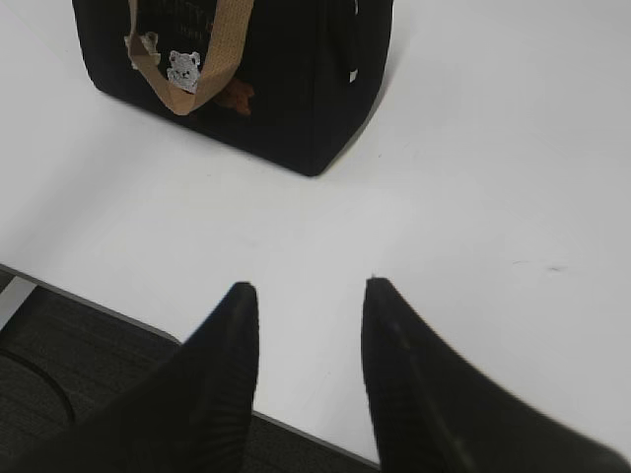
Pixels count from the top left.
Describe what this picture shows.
A black bag with a tan strap and little bear designs sits on a white table, with two dark gripper fingers reaching in from the bottom edge.
please estimate depth for the black bag near (286, 79)
Measure in m.
0.383
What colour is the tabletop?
White
I'd like the distance from the camera to the surface at (331, 252). Measure in m.
0.405
Now find how far the surface at (327, 108) is from the black bag near (286, 79). Measure in m.
0.045
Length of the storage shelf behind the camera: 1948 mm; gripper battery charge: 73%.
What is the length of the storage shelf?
The storage shelf is 1948 mm long.
Depth reading at the surface at (517, 225)? Measure in m.
0.419
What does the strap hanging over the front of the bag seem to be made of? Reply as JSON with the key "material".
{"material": "fabric"}
